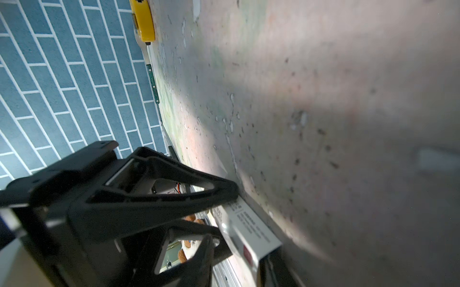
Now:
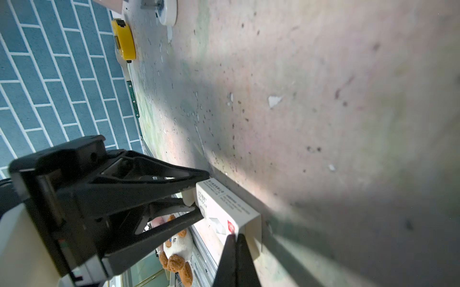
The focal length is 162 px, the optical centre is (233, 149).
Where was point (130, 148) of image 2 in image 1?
[150, 133]
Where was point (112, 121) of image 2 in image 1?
[133, 105]
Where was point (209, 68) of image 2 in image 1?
[260, 65]
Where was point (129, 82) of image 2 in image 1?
[148, 65]
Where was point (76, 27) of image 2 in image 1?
[96, 4]
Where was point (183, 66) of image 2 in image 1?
[215, 55]
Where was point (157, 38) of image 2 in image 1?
[179, 15]
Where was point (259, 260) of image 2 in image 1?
out of view
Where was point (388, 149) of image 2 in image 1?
out of view
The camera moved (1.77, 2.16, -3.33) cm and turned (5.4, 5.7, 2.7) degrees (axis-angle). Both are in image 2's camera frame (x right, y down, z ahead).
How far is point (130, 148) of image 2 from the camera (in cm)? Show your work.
Same point in image 1: (150, 133)
Lens distortion: small
With the camera's turn undone = (150, 133) rotated by (-5.4, -5.7, -2.7) degrees = (129, 152)
Disparity in y = 152 - 148 = 4 px, too small to triangulate
Estimated depth: about 65.5 cm
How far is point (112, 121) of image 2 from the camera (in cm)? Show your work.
Same point in image 1: (133, 105)
Lens distortion: small
With the camera's turn undone = (133, 105) rotated by (-5.4, -5.7, -2.7) degrees = (110, 124)
Disparity in y = 124 - 121 = 3 px, too small to triangulate
Estimated depth: about 59.7 cm
